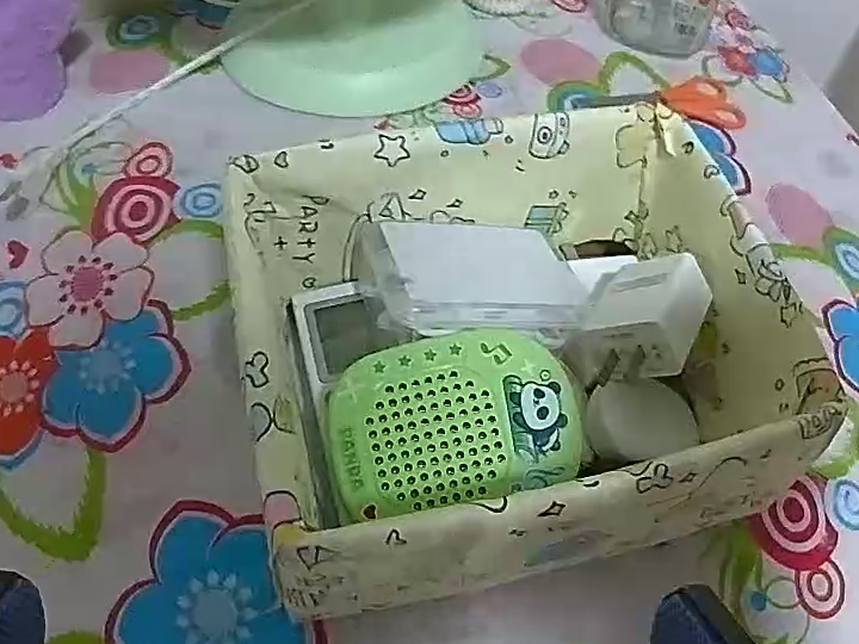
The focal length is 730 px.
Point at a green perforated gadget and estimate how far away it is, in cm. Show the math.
Location: (457, 416)
Opposite edges: (326, 443), (577, 396)
Apparent span = √((577 − 326)² + (443 − 396)²) = 255 px
Actual span ≈ 9.2 cm
Distance from the camera = focal length × actual span / apparent span = 730 × 9.2 / 255 = 26.3 cm
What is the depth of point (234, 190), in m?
0.253
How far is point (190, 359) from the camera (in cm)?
32.9
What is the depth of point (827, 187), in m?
0.394
